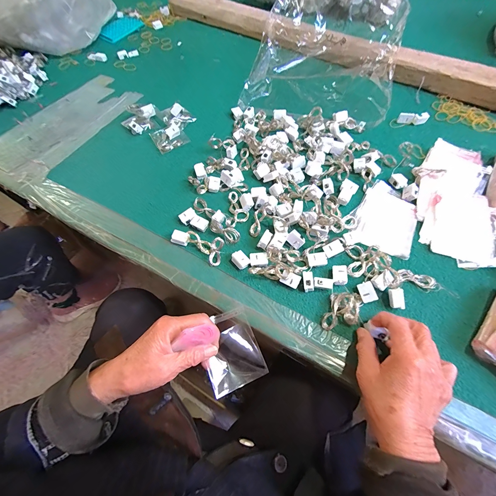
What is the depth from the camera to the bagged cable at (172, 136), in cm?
52.6
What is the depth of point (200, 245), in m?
0.39
